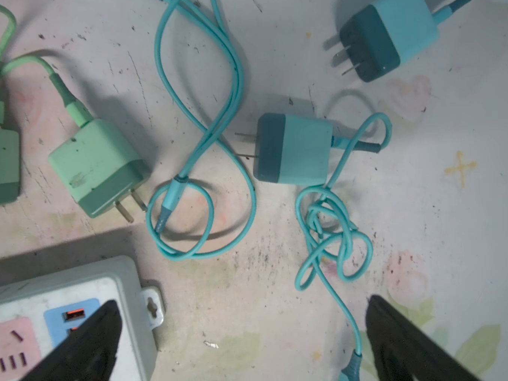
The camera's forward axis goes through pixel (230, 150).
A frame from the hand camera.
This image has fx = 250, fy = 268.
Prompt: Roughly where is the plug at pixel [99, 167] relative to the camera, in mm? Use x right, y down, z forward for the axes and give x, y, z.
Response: (-84, 1, 153)

